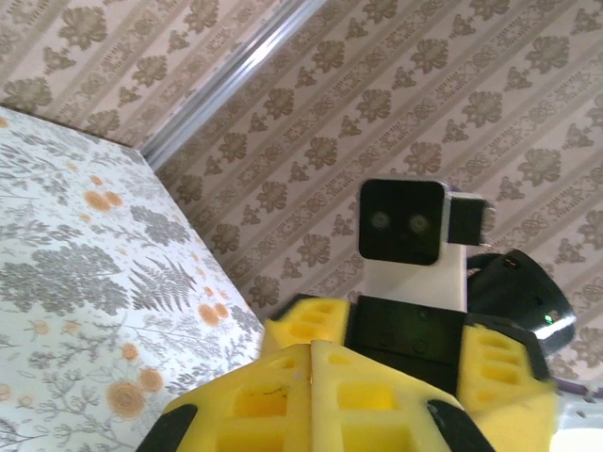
From the camera's point of view, is the spot at pixel (279, 191) or the spot at pixel (60, 207) farther away? the spot at pixel (279, 191)
From where the camera sits, does the spot at pixel (304, 72) lie nearer than the spot at pixel (252, 381)? no
dist the spot at pixel (252, 381) to the spot at pixel (60, 207)? about 51 cm
Give me the range from the camera to the spot at pixel (75, 116). about 63 cm
Say the depth of the spot at pixel (382, 66). about 70 cm
Checking: how far is the spot at pixel (304, 72) from the spot at pixel (279, 191)? about 25 cm
How far away does the spot at pixel (528, 287) sit from the point where this was shot? about 22 cm
